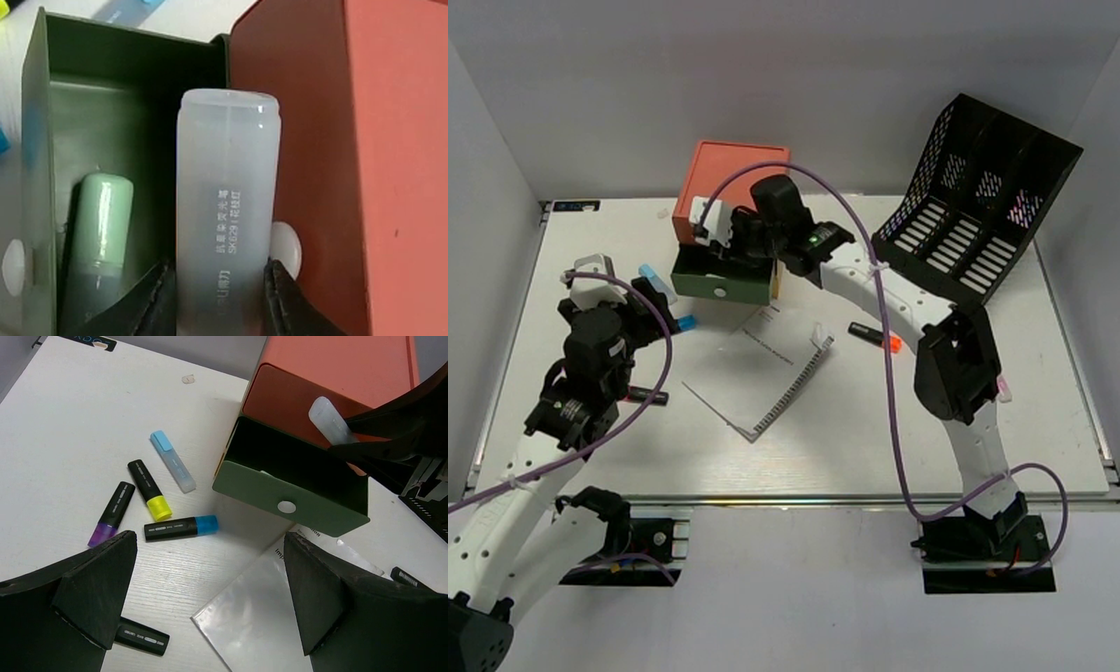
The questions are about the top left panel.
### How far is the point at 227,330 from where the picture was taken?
5.3 inches

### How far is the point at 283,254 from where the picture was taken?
6.4 inches

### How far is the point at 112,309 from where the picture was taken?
4.1 inches

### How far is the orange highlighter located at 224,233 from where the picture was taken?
5.0 inches

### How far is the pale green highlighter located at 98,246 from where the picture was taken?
9.0 inches

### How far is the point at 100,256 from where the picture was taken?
9.0 inches

